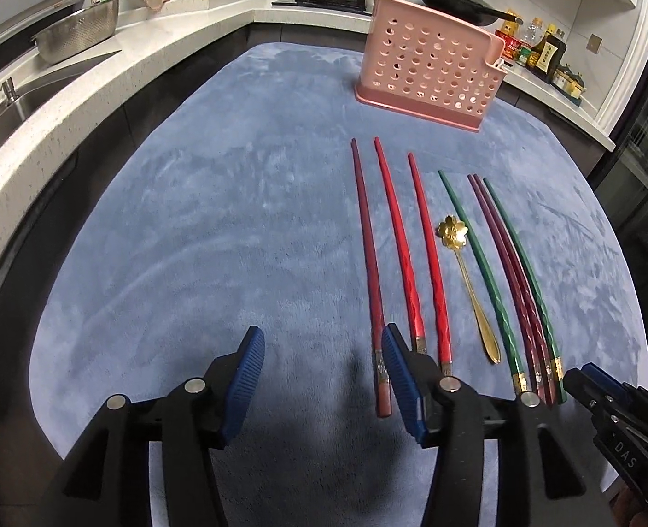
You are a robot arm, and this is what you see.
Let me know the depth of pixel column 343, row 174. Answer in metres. That's 0.238 m.
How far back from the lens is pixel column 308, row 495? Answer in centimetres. It's roughly 11.4 cm from the lens.
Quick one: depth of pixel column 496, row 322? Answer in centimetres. Maybe 18.1 cm.
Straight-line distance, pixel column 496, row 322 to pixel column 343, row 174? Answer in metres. roughly 0.174 m
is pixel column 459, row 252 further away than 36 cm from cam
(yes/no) no
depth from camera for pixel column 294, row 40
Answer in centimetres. The camera is 57.8 cm from pixel column 294, row 40.
